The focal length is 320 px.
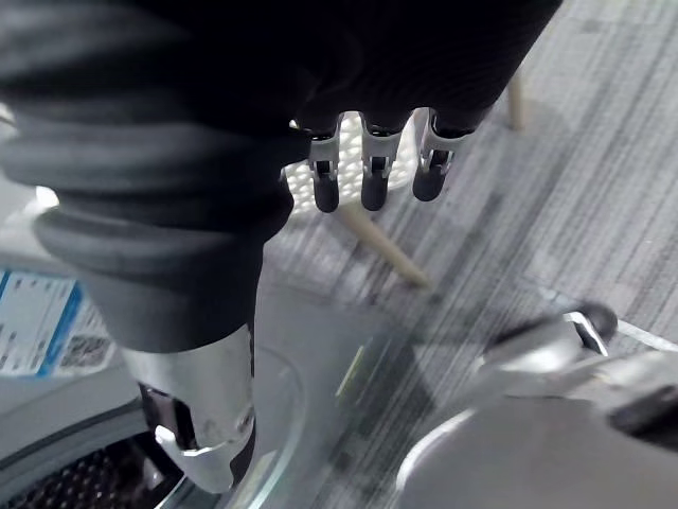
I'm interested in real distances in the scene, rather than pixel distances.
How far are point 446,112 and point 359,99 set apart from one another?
1.28 inches

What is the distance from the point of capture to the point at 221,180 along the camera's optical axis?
0.046 m

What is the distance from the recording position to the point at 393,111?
0.082 m

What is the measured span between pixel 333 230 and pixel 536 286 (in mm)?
427

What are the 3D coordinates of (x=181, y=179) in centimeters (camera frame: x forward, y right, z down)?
(4.4, -2.0, -1.2)

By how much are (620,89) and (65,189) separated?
78.7 centimetres

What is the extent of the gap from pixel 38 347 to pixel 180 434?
0.517 ft

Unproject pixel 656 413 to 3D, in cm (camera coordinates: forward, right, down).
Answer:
(9.4, 9.8, 4.4)

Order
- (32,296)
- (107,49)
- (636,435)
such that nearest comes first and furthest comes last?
(107,49), (636,435), (32,296)

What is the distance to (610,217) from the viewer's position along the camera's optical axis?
0.520 meters

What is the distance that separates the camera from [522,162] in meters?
0.599

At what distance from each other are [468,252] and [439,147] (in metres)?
0.529

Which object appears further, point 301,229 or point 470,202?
point 301,229

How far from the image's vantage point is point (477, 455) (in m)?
0.138

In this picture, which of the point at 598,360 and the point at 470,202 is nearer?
the point at 598,360

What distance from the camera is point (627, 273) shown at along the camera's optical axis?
497 millimetres

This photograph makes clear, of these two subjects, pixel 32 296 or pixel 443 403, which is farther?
pixel 443 403

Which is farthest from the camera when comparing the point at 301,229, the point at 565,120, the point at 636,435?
the point at 301,229

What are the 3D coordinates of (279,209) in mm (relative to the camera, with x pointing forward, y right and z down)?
(58, -9, -10)

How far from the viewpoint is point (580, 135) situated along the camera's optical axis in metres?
0.563

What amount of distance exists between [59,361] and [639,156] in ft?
2.512

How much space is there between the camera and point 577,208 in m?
0.545

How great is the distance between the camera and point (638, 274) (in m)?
0.490
